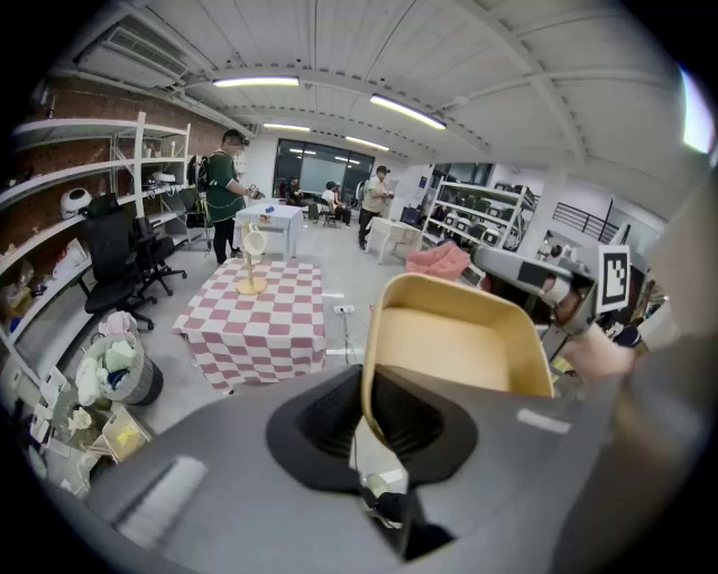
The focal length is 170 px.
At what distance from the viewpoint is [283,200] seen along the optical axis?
5157 millimetres

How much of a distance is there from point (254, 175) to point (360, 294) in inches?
226.13

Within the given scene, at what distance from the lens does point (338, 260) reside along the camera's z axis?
116.04 inches

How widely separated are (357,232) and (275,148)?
4.095 metres

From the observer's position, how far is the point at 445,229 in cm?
380.8

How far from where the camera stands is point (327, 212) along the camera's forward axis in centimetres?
441.8

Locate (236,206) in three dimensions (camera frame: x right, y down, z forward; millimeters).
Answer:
(-1449, -911, 1583)

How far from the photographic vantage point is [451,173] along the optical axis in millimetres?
6368

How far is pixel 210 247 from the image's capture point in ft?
7.275

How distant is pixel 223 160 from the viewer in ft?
3.970

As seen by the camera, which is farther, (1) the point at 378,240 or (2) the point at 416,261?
(1) the point at 378,240

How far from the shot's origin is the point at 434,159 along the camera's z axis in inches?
168.93

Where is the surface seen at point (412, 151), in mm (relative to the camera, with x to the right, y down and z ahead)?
(1568, -4180, 4349)

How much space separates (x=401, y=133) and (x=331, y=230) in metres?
3.080

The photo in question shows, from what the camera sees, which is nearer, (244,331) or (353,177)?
(244,331)

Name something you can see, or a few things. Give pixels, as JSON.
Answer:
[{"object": "container", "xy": [460, 349]}]

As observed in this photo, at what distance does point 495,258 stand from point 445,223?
11.660 ft

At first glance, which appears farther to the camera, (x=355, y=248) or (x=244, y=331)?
(x=355, y=248)
